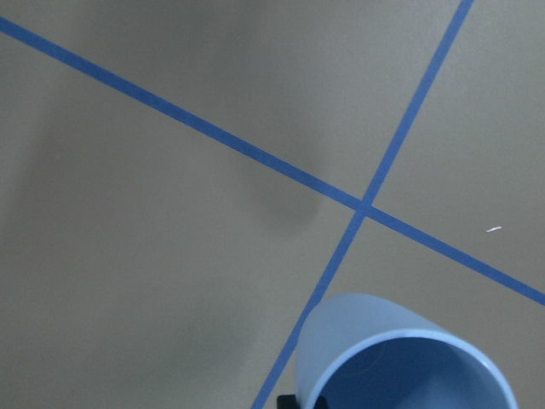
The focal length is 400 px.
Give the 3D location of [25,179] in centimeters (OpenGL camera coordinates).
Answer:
(-19.1, 2.1, -30.6)

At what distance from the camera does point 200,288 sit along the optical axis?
33.3cm

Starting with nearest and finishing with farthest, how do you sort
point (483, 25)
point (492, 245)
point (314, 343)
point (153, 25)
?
point (314, 343) < point (153, 25) < point (483, 25) < point (492, 245)

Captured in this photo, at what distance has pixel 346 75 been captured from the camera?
0.324 metres

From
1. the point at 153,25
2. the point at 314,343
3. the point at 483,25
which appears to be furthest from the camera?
the point at 483,25

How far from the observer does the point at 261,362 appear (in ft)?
1.143

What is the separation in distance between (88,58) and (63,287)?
0.182m

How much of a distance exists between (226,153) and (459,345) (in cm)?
21.5

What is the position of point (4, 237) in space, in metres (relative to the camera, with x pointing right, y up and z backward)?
(-0.211, -0.024, -0.310)

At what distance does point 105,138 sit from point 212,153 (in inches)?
3.29

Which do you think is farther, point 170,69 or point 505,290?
point 505,290

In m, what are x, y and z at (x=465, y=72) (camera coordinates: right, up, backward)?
(0.163, 0.114, -0.335)

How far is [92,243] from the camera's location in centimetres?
31.9

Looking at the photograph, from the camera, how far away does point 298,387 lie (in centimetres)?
17.4

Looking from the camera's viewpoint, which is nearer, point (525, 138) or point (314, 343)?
point (314, 343)

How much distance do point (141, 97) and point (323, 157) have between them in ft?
0.499

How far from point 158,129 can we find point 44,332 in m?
0.191

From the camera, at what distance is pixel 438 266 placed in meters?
0.356

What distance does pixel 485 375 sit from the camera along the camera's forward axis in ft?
0.589

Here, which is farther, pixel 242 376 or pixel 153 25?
pixel 242 376

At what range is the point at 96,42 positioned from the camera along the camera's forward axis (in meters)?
0.299

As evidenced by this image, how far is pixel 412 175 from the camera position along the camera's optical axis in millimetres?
341

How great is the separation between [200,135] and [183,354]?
187mm
